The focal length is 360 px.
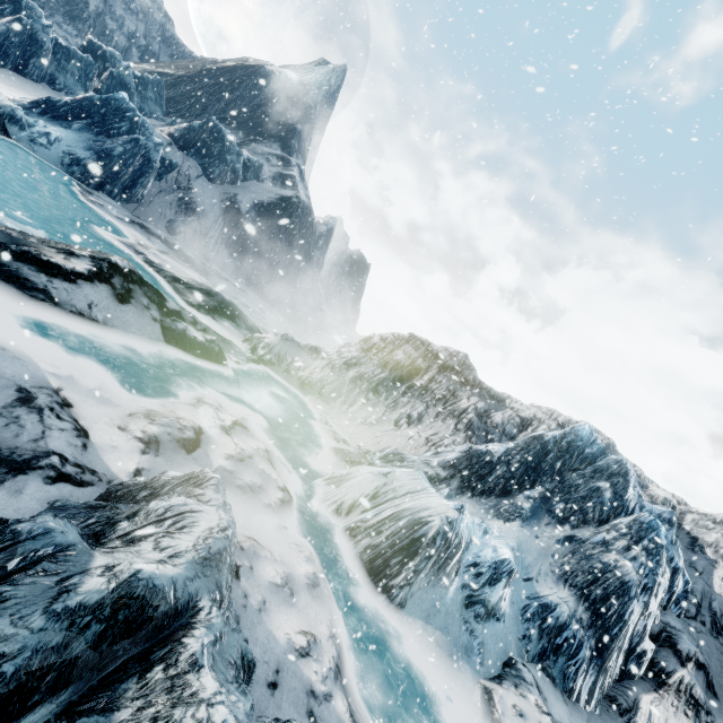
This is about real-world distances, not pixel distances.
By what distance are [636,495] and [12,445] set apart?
14464 mm

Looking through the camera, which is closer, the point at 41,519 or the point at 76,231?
the point at 41,519

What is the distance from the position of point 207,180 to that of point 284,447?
3109 cm

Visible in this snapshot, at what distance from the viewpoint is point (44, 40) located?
1100 inches

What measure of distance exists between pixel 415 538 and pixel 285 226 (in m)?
33.7

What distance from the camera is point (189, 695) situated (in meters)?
1.67

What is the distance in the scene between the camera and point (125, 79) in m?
34.8

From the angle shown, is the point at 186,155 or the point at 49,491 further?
the point at 186,155

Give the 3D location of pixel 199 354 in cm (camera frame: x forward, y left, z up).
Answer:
(886, 397, 18)

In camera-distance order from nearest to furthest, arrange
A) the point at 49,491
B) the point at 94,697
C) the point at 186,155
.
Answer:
the point at 94,697, the point at 49,491, the point at 186,155

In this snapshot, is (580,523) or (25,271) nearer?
(25,271)

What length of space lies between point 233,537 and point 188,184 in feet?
108

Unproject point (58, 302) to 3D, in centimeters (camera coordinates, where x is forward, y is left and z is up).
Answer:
(625, 524, 102)

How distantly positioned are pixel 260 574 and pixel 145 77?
50369mm

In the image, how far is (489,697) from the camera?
4.88m

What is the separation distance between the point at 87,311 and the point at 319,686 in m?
6.93

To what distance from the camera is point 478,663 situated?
17.6ft

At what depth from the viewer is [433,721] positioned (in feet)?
14.1

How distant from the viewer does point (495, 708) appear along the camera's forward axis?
4.74m

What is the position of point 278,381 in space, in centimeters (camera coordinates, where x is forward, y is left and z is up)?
(1261, 290, -69)

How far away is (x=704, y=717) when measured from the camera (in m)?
6.70

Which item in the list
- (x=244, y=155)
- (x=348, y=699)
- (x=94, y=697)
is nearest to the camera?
(x=94, y=697)

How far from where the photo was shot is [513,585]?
7195 mm
